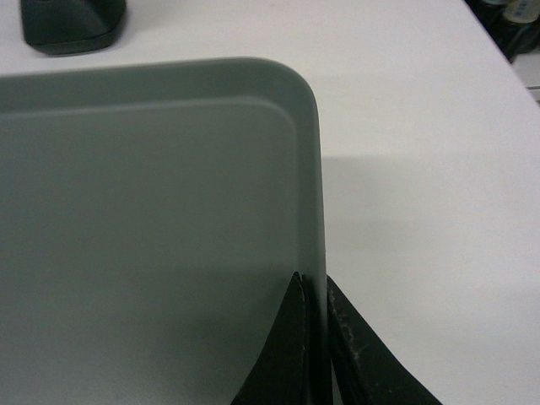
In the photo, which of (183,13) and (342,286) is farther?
(183,13)

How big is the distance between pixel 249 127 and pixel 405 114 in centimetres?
16.5

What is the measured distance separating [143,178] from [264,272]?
2.52 inches

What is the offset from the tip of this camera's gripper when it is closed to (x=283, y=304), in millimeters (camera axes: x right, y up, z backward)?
(-7, -1, 16)

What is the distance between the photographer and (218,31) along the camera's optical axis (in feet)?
1.131

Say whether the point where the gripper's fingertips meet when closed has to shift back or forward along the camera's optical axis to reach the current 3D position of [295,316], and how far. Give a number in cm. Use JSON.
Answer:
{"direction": "back", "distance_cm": 2.2}

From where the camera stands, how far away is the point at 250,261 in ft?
0.366

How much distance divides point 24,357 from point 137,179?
70 millimetres

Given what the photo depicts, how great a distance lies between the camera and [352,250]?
197 mm

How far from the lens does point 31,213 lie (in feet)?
0.428

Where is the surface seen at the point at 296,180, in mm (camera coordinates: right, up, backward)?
(8, 11, -130)

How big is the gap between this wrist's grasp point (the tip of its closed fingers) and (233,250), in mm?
28

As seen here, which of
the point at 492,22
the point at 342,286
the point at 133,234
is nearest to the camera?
the point at 133,234

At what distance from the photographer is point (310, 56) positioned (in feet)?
1.013

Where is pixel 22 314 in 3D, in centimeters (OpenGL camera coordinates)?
(-8.3, -3.5, -11.0)

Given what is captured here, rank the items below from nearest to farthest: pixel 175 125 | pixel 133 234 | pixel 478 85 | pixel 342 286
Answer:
pixel 133 234 < pixel 175 125 < pixel 342 286 < pixel 478 85

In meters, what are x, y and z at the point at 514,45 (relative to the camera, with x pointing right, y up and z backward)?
(0.518, 0.354, -0.716)

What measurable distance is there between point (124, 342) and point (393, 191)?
0.178 m

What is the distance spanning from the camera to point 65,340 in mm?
102

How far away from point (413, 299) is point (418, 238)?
39 mm

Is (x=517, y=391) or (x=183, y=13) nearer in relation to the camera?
(x=517, y=391)

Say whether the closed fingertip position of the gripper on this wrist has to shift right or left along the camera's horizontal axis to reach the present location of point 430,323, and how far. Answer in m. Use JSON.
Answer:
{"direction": "right", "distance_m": 0.071}

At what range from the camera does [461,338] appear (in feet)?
0.543

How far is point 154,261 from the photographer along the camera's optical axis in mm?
114

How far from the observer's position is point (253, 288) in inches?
4.21

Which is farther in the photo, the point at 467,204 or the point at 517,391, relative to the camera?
the point at 467,204

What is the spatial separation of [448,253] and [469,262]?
12 mm
